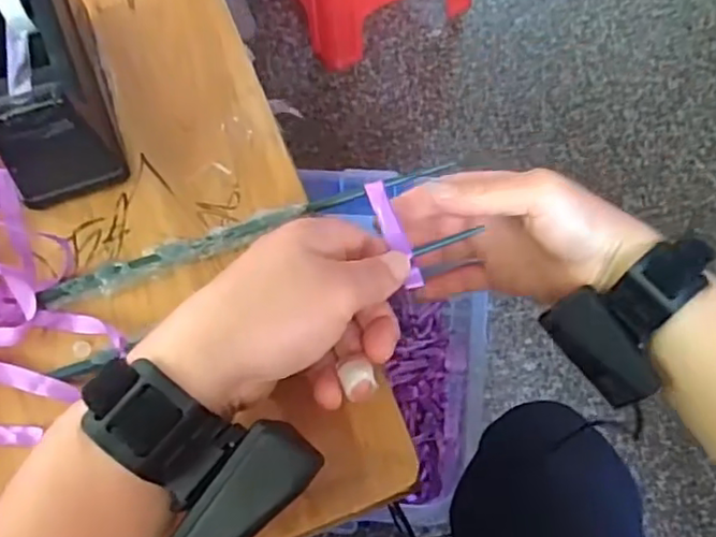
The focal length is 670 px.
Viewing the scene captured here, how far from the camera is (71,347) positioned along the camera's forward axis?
0.352 m

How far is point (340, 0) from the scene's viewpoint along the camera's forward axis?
1354mm

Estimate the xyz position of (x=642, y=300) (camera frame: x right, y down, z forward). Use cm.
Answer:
(16.2, 1.9, 37.4)

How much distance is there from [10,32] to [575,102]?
120.5 centimetres

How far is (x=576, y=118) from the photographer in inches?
53.72

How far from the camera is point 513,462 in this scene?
0.680 meters

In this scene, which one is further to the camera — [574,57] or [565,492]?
[574,57]

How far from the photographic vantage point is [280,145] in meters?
0.417

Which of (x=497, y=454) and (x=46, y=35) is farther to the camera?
(x=497, y=454)

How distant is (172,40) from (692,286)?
358mm

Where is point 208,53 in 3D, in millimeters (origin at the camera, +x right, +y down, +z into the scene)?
(-95, -137, 456)

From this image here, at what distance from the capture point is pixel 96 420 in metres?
0.250

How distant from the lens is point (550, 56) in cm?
144.7

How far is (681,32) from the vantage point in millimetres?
1462

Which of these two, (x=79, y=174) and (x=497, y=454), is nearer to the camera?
(x=79, y=174)

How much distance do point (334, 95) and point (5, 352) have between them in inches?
45.58

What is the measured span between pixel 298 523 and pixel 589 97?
128.3 cm

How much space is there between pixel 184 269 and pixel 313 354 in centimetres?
12.2

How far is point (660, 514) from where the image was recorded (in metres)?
0.978

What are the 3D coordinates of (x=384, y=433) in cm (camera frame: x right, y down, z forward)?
(1.4, 8.1, 32.1)

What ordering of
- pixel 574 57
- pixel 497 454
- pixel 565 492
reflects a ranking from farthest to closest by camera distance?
pixel 574 57 → pixel 497 454 → pixel 565 492

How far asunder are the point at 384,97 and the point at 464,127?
0.177m

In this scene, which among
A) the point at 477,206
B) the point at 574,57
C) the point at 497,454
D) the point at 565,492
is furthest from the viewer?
the point at 574,57
